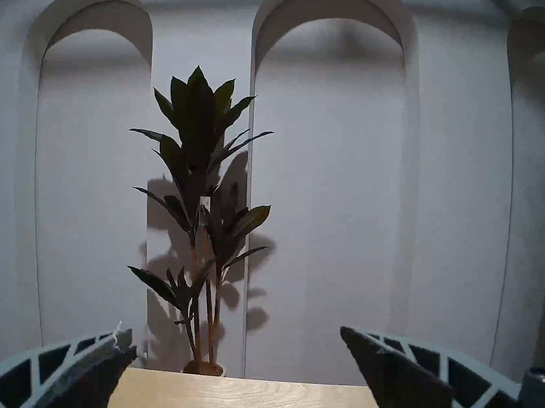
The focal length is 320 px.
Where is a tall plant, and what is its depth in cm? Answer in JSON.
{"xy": [200, 111], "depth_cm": 119.6}
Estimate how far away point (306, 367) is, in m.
1.764
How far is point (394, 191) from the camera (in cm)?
162.3
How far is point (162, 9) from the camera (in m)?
1.462
